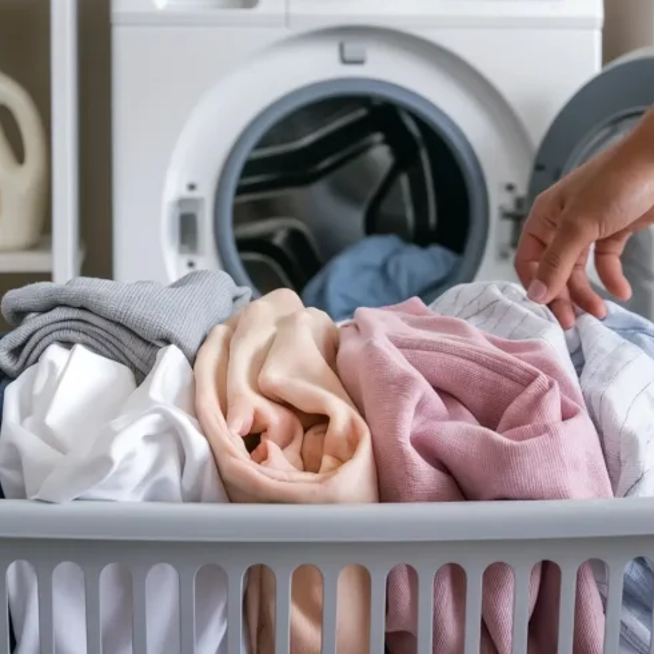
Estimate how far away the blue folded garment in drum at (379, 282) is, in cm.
159.3
